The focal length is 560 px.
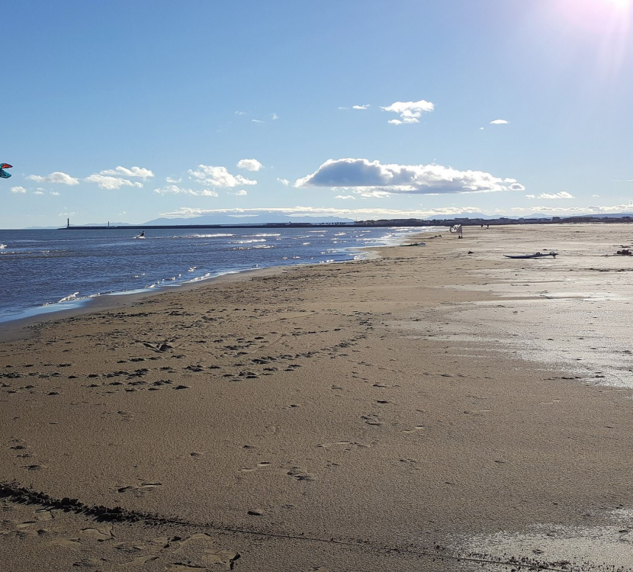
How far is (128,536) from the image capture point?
12.7ft

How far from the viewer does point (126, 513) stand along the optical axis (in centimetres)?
415

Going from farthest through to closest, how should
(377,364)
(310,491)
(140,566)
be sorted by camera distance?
1. (377,364)
2. (310,491)
3. (140,566)

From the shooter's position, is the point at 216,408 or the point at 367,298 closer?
the point at 216,408

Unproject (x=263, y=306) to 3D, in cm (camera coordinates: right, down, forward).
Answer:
(-151, 60, 1594)

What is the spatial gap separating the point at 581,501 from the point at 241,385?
14.8 ft

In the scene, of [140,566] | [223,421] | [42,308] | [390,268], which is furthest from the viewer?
[390,268]

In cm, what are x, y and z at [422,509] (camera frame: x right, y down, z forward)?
(79, 167, 416)

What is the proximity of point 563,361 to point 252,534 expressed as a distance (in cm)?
610

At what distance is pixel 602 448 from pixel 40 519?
478 cm

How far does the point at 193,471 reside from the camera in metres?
4.86

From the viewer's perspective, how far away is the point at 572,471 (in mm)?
4723

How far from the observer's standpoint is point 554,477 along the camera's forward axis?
4641 mm

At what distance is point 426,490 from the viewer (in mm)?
4438

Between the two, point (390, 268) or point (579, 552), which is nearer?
point (579, 552)

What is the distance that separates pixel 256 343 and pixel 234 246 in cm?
6207

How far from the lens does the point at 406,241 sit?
7088 centimetres

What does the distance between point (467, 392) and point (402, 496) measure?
2.90m

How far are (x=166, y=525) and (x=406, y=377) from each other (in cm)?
441

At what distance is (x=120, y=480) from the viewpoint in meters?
4.72

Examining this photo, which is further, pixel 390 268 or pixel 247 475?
pixel 390 268

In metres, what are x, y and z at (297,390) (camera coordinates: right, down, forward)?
(-0.25, 1.36, 7.24)

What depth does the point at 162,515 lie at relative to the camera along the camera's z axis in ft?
13.6
